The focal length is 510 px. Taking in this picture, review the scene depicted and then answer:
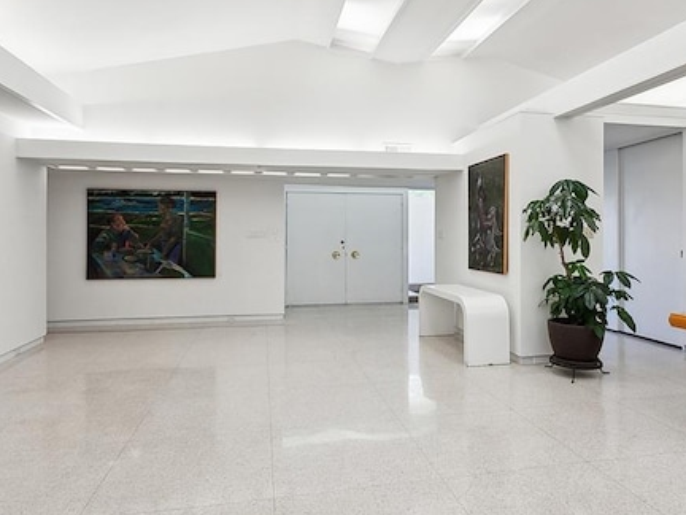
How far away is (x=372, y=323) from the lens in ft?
27.6

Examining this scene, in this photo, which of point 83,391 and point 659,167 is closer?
point 83,391

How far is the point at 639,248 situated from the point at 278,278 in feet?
17.9

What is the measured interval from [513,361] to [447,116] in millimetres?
3667

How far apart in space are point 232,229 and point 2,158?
3295 mm

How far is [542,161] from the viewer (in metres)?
5.43

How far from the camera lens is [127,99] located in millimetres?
6897

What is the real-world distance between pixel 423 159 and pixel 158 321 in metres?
4.78

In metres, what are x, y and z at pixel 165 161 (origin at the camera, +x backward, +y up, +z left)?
(-6.67, 1.25, 2.26)

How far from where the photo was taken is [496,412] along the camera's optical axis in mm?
4046

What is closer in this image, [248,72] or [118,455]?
[118,455]

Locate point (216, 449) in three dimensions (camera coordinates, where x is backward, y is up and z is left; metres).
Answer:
(-3.48, -1.25, 0.82)

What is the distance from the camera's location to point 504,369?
5.35m

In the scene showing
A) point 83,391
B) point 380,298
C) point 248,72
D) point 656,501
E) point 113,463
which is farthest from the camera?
point 380,298

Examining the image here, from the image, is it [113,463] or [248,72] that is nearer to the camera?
[113,463]

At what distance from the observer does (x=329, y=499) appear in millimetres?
2781

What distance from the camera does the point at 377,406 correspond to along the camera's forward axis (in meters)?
4.26

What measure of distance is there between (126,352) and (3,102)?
3072mm

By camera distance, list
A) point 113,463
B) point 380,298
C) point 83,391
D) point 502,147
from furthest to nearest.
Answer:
point 380,298
point 502,147
point 83,391
point 113,463

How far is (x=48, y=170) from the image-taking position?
25.6ft

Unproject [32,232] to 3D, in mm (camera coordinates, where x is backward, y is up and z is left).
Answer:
(-6568, 319, 3809)

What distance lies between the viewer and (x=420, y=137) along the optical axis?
24.1ft

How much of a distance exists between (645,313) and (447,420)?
4.38 m
